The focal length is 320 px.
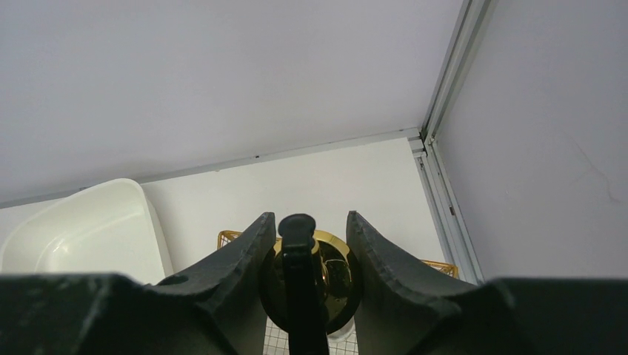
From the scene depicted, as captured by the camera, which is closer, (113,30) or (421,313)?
(421,313)

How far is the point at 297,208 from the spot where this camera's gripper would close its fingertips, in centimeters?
47.4

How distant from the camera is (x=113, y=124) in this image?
1.772ft

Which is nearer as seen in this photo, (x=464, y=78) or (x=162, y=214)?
(x=464, y=78)

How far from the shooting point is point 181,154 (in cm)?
64.4

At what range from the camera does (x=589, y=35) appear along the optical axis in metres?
0.274

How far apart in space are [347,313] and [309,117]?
517 mm

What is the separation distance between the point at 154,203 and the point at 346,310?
0.653 metres

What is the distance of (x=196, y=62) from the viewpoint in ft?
1.485

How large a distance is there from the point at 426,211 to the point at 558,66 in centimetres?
32.7

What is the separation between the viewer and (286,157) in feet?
2.208

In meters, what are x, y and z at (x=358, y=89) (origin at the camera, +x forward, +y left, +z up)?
(0.550, -0.075, 0.156)

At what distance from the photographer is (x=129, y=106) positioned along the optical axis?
1.661 ft

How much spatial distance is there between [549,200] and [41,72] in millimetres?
667

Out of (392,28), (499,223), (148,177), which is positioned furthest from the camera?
(148,177)

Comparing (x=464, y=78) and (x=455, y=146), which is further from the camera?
(x=455, y=146)

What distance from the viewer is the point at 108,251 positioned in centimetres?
62.8

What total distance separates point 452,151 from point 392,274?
1.937 feet

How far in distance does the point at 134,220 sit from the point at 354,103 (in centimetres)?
49.9

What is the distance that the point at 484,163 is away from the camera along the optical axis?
19.63 inches

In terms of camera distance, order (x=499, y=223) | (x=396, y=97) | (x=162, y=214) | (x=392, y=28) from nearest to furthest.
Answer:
(x=392, y=28)
(x=499, y=223)
(x=396, y=97)
(x=162, y=214)

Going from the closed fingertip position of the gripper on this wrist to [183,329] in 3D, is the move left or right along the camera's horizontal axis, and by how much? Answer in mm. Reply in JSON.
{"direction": "left", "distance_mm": 19}

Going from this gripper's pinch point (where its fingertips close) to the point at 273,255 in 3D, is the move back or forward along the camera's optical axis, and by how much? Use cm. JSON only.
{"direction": "back", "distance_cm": 3.6}

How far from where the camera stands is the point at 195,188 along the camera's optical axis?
0.666 metres

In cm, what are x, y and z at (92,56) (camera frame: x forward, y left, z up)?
(41.9, 29.5, 16.4)

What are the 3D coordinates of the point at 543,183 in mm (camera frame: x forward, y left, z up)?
(368, -267, -4)

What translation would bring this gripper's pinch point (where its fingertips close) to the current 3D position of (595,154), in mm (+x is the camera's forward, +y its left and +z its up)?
(141, -260, 42)
